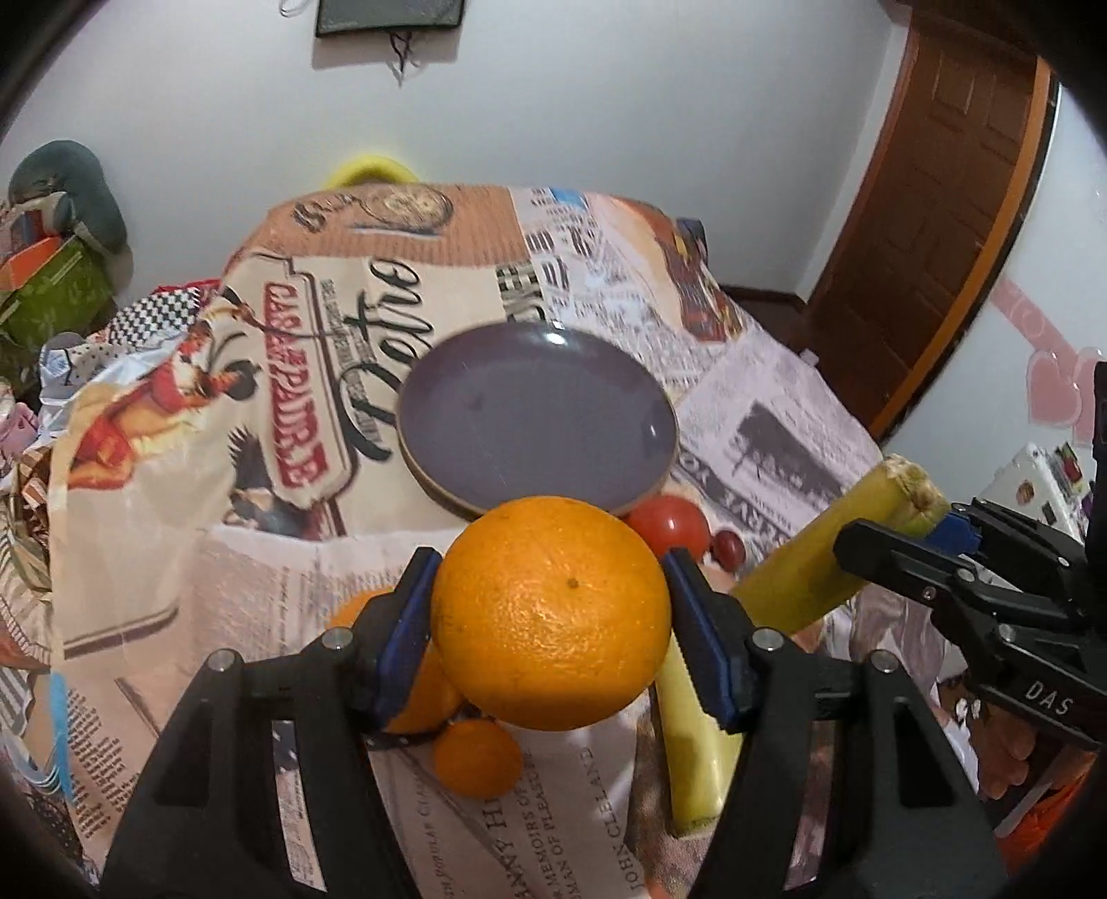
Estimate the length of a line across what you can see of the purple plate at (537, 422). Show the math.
Actual size ~ 19.4 cm
Edge pixels: (397, 420), (675, 417)
Size in the image = sqrt((675 - 397)**2 + (420 - 417)**2) = 278 px
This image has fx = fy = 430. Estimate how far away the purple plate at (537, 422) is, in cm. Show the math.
Distance from the camera = focal length * actual size / size in the image = 430 * 19.4 / 278 = 30.0 cm
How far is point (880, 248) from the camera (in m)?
1.408
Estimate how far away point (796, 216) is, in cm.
156.9
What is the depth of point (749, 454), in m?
0.326
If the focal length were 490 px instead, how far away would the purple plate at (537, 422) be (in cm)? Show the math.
Distance from the camera = focal length * actual size / size in the image = 490 * 19.4 / 278 = 34.2 cm
